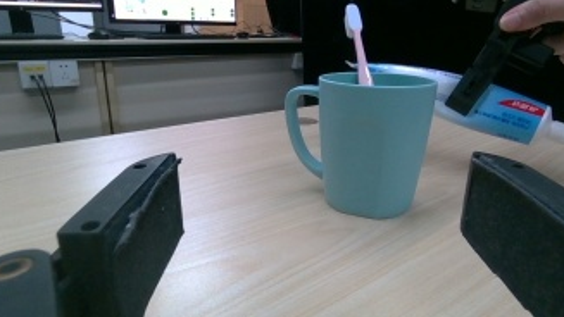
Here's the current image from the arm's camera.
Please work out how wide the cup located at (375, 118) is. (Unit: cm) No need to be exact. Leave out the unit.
11
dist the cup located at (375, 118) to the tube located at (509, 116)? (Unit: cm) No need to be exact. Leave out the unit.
16
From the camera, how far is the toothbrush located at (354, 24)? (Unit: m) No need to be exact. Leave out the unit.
0.33
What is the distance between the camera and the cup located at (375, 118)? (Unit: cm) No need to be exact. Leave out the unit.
25
